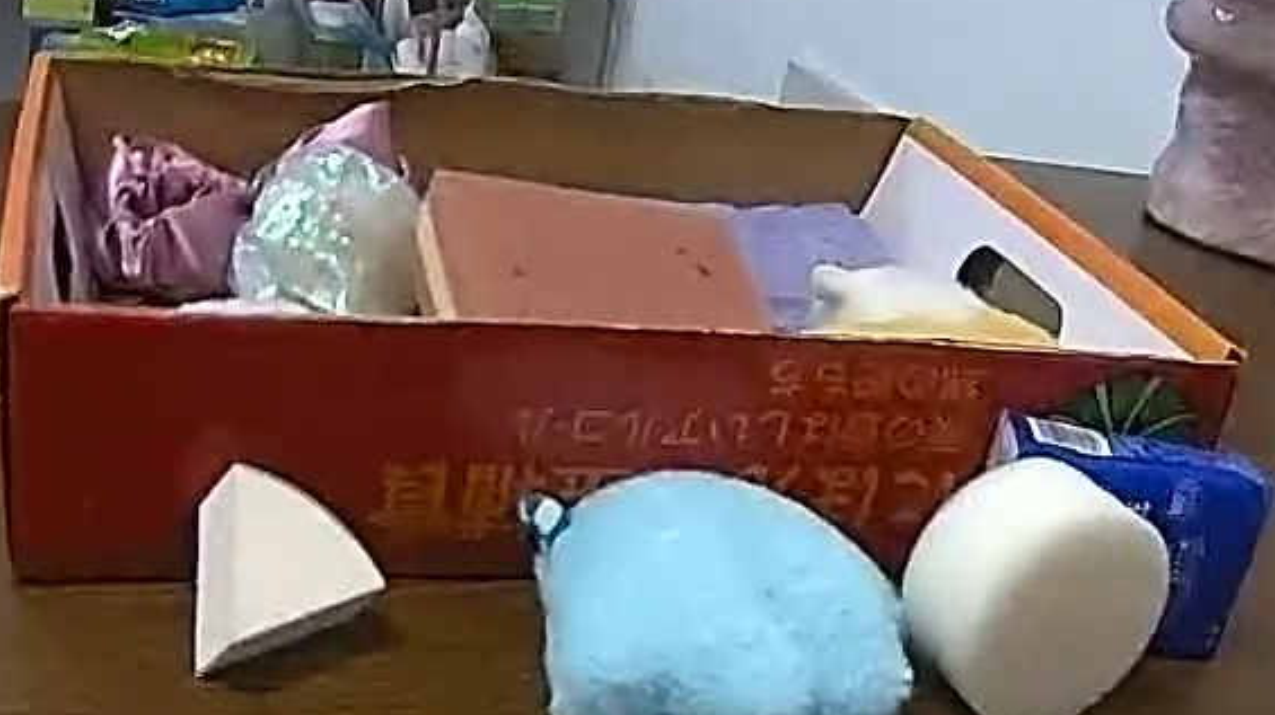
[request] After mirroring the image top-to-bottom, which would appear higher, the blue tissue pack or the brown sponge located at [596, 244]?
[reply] the blue tissue pack
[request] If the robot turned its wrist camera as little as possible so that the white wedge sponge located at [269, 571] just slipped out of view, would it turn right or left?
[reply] right
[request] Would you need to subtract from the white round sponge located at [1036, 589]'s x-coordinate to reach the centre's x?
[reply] yes
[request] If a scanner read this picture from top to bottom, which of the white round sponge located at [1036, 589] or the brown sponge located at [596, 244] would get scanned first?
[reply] the brown sponge
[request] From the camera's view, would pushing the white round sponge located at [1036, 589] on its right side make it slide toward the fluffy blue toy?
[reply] yes
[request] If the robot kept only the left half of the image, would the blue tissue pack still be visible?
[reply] no
